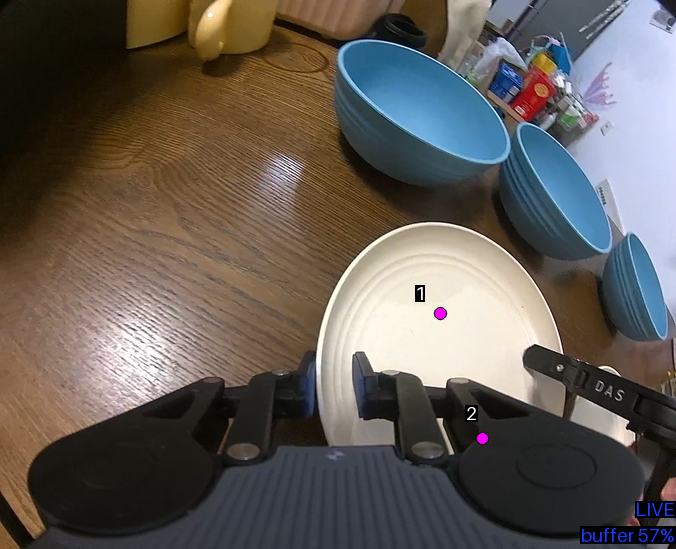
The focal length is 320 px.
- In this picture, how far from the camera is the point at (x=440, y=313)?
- 8 inches
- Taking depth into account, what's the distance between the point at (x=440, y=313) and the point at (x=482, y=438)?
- 6 inches
